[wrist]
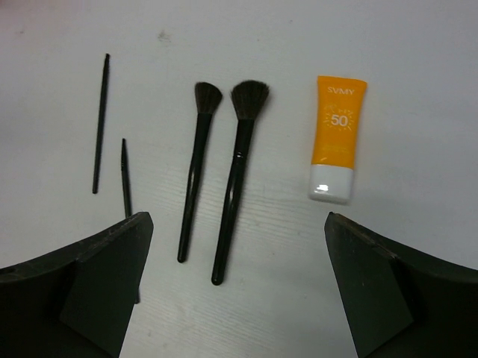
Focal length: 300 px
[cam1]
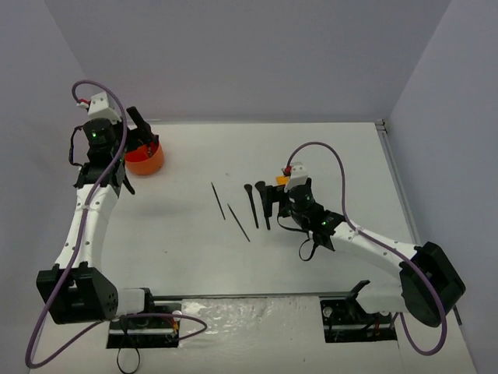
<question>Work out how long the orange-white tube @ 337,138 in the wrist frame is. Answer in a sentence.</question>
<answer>In real life, the orange-white tube @ 337,138 in the wrist frame is about 115 millimeters long.</answer>
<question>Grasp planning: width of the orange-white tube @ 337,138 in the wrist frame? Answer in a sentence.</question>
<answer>To grasp the orange-white tube @ 337,138 in the wrist frame, the gripper must open about 34 millimeters.</answer>
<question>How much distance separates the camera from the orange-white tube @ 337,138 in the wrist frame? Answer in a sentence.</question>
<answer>The camera is separated from the orange-white tube @ 337,138 in the wrist frame by 249 millimeters.</answer>
